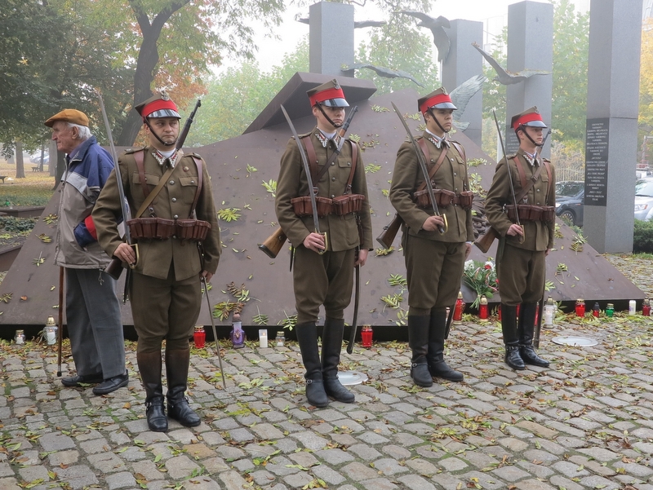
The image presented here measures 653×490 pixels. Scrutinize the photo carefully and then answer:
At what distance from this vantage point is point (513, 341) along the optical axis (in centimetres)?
529

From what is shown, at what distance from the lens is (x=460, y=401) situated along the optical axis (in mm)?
4398

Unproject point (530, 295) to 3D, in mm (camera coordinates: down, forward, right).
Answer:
(420, 5312, 1691)

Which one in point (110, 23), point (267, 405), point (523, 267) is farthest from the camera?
point (110, 23)

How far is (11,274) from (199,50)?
55.8ft

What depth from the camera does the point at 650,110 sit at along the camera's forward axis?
28.7 meters

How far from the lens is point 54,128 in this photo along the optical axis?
4664 mm

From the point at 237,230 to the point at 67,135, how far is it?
8.14 feet

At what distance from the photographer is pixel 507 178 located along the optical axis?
525 centimetres

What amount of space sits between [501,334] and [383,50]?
23378 millimetres

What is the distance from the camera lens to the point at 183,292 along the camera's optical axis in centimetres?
396

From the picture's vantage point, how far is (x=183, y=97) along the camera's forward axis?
27469mm

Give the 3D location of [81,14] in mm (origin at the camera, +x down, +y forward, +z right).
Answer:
(-8178, 22656, -8684)

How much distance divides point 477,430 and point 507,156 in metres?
2.42

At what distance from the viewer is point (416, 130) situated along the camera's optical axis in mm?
8844

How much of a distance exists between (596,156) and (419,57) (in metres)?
29.0

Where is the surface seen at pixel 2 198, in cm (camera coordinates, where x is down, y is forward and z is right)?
(-146, 2005, -1014)

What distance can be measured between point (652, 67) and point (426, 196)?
86.3 feet

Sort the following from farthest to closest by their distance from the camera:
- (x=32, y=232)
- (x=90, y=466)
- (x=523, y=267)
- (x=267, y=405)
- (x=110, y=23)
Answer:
(x=110, y=23), (x=32, y=232), (x=523, y=267), (x=267, y=405), (x=90, y=466)

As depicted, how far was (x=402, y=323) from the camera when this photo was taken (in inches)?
237

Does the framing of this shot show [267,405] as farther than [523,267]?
No

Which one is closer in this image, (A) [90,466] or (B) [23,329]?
(A) [90,466]

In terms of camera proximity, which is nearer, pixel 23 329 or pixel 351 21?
pixel 23 329
